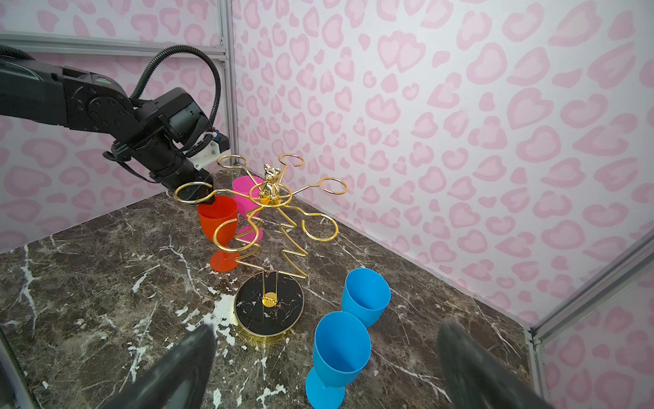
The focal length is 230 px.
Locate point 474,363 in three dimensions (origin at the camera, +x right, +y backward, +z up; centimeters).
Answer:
(4.8, -7.3, -4.7)

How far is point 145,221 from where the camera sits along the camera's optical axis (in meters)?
0.663

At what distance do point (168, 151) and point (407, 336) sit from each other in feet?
1.960

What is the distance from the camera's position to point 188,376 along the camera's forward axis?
0.256ft

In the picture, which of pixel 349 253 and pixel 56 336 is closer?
pixel 56 336

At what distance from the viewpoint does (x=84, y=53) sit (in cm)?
52.8

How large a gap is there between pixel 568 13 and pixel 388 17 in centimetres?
33.2

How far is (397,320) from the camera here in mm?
558

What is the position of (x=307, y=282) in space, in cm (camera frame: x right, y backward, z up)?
(-4.6, -59.9, -18.7)

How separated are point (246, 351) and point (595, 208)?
2.530 ft

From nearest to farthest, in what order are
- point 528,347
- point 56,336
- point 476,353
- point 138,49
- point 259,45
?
1. point 476,353
2. point 56,336
3. point 528,347
4. point 138,49
5. point 259,45

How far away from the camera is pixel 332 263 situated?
26.09 inches

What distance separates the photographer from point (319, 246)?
705mm

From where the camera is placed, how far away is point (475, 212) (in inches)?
23.88

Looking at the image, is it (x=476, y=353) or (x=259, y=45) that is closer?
(x=476, y=353)

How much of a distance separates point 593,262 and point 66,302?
113.4 centimetres

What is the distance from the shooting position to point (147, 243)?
606mm
